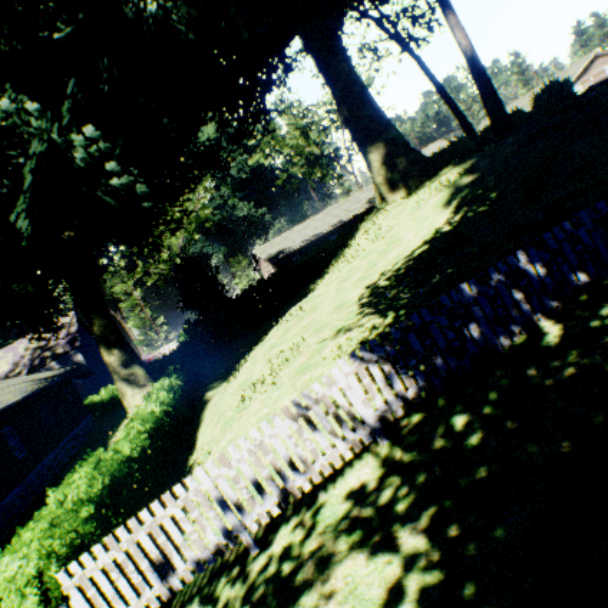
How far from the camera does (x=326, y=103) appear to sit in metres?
63.1

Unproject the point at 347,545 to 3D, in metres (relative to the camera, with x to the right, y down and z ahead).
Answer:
(0.53, 3.10, 6.17)

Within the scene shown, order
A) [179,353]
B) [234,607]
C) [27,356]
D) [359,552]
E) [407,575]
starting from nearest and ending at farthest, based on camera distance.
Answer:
[407,575], [359,552], [234,607], [179,353], [27,356]

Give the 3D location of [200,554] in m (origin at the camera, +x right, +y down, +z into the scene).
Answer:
(-1.54, 3.63, 6.72)

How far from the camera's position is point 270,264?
2094 inches

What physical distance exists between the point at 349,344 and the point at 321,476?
4.32 metres

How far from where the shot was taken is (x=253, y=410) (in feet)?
38.7

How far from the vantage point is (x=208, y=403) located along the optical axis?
19.7m

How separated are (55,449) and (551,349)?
25.8 m

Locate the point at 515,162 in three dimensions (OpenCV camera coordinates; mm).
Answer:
(6972, -4761, 16055)

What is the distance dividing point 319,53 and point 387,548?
70.2 feet

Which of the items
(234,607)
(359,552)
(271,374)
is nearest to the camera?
(359,552)

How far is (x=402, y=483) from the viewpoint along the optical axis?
263 inches

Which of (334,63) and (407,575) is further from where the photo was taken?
(334,63)

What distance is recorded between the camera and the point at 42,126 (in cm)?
1224

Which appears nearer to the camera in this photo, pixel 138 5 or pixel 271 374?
pixel 271 374

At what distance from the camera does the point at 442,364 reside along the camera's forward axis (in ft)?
24.9

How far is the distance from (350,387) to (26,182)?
11.5m

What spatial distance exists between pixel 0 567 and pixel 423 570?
5995 millimetres

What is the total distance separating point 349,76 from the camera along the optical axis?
70.8 feet

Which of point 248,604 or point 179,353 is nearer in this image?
point 248,604

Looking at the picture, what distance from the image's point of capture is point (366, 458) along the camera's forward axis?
7.41 m

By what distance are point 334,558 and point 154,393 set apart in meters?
14.7
